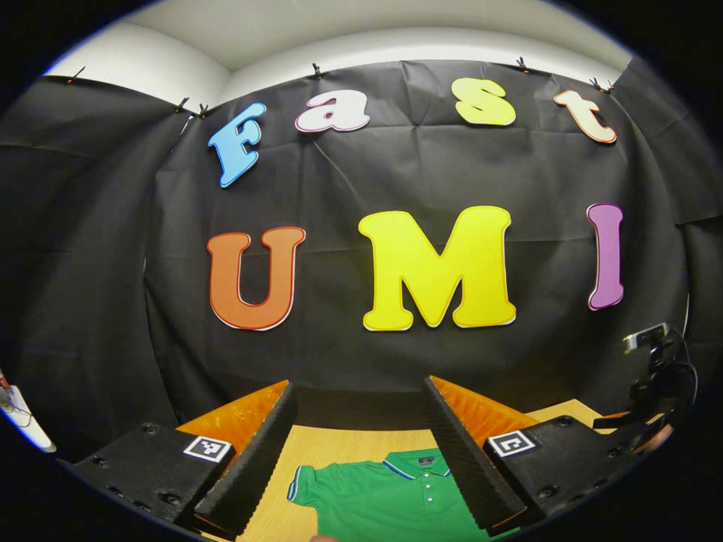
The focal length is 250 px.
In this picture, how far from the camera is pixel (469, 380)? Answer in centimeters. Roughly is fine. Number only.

44

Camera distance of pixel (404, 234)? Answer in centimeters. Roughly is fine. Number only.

47

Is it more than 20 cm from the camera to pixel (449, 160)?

yes

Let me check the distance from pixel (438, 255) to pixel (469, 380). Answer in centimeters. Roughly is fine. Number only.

32

